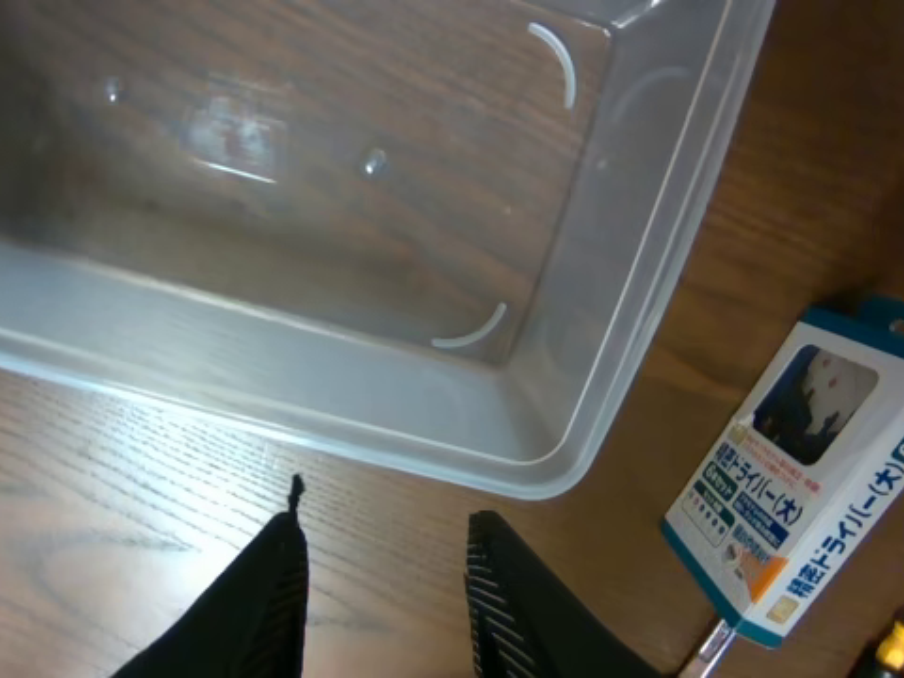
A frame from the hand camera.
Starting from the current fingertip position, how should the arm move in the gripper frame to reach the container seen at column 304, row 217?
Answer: 38 mm left, 5 mm up, 205 mm forward.
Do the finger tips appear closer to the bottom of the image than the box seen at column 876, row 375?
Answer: Yes.
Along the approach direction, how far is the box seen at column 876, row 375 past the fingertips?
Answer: 135 mm.
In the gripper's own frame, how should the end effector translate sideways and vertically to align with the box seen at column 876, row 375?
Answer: 188 mm right, 39 mm down.
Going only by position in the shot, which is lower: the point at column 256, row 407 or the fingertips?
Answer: The fingertips.
